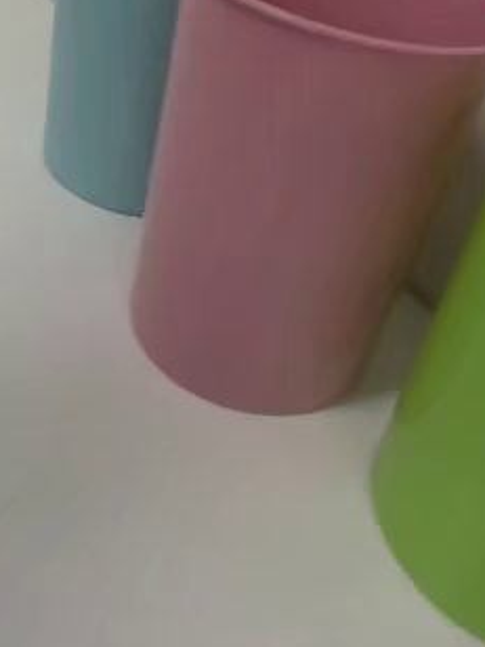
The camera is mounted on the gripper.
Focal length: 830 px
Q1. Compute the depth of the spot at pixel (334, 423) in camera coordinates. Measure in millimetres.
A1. 475 millimetres from the camera.

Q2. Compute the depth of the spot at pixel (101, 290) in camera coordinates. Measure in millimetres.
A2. 510 millimetres from the camera.

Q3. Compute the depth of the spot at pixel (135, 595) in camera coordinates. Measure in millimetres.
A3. 370 millimetres from the camera.

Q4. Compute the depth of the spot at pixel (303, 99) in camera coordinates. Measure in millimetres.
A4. 342 millimetres from the camera.

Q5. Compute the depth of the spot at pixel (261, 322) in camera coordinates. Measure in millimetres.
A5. 426 millimetres from the camera.

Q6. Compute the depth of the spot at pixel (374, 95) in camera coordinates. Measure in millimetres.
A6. 337 millimetres from the camera.

